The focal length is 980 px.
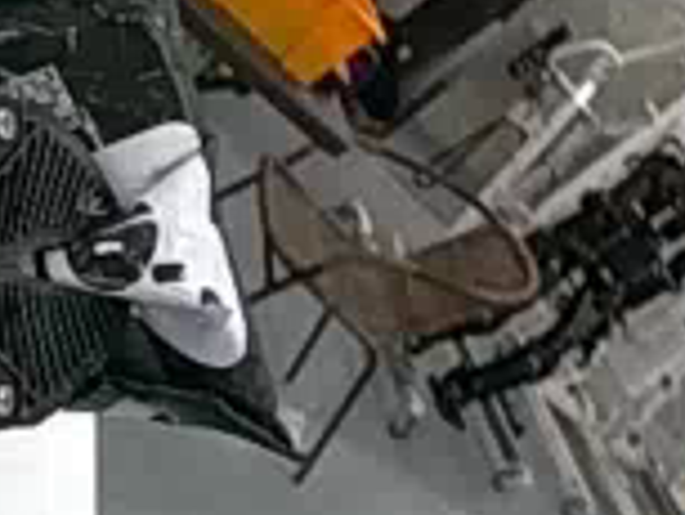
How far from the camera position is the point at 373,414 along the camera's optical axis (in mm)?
3016

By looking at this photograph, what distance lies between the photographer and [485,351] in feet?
12.91

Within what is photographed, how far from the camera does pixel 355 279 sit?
2.02m

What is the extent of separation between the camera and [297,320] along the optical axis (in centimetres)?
298.3

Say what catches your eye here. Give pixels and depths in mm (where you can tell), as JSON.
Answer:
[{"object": "brown woven chair", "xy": [436, 284], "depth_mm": 1956}, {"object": "glossy black pouch", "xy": [203, 396]}]

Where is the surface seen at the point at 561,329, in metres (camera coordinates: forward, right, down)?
(3.237, 0.744, 0.242)

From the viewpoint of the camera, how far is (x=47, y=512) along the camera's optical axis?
1.705 feet

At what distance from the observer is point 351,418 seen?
2849mm

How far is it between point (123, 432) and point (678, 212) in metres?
1.92

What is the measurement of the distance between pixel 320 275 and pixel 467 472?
5.203 feet

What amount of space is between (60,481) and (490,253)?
5.880 ft

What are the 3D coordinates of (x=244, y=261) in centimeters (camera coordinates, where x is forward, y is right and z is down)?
(295.2, -28.8, 1.4)

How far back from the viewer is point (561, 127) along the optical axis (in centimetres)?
382.1

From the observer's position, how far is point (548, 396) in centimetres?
444.8

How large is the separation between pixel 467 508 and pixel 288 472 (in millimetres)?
915
